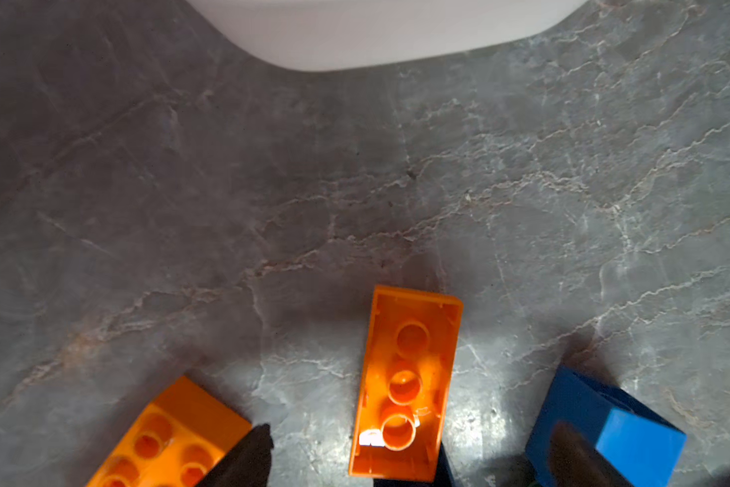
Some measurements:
From the camera's view, to catch the blue brick at [608, 430] before it topples sideways into the studded orange brick at [143, 466], put the support on its right or left side?
=> Left
To wedge a folded napkin into the gap between the studded orange brick at [143, 466] and the upturned orange brick at [403, 384], which side of the upturned orange brick at [403, 384] should it go against, from the camera's view: right or left?
=> Left
Put a dot at the midpoint of the blue brick at [608, 430] and the upturned orange brick at [403, 384]: is the blue brick at [608, 430] to the dot's right or left?
=> Right
